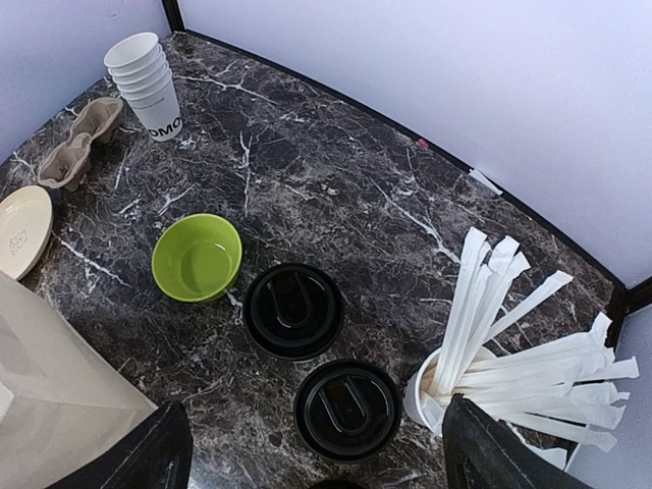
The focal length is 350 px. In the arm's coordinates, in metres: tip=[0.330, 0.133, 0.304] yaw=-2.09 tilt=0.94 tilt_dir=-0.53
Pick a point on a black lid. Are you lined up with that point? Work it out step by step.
Black lid: at (347, 402)
Spot straight below the gripper: (315, 419)
Error right in the image ≈ 0.025 m
Error up in the image ≈ 0.012 m
Image right, in the arm's axes = (cos(yaw), sin(yaw)) = (cos(-2.09), sin(-2.09)) = (-0.496, -0.868)
Image up, in the arm's axes = (-sin(yaw), cos(yaw)) = (0.868, -0.496)
Move = error right × image right + error up × image up = 0.025 × (-0.496, -0.868) + 0.012 × (0.868, -0.496) = (-0.002, -0.028) m
New position = tip + move = (0.330, 0.133) + (-0.002, -0.028) = (0.328, 0.105) m
Length of the move = √((-0.002)² + (-0.028)²) = 0.028 m
Lined up (within 0.02 m)? 0.028 ≥ 0.02, so no
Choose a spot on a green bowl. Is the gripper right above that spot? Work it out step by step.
Green bowl: at (198, 252)
Spot straight below the gripper: (315, 419)
Error right in the image ≈ -0.151 m
Error up in the image ≈ 0.198 m
Image right, in the arm's axes = (cos(yaw), sin(yaw)) = (cos(-2.09), sin(-2.09)) = (-0.496, -0.868)
Image up, in the arm's axes = (-sin(yaw), cos(yaw)) = (0.868, -0.496)
Move = error right × image right + error up × image up = -0.151 × (-0.496, -0.868) + 0.198 × (0.868, -0.496) = (0.247, 0.033) m
New position = tip + move = (0.330, 0.133) + (0.247, 0.033) = (0.577, 0.166) m
Length of the move = √(0.247² + 0.033²) = 0.249 m
Lined up (within 0.02 m)? 0.249 ≥ 0.02, so no
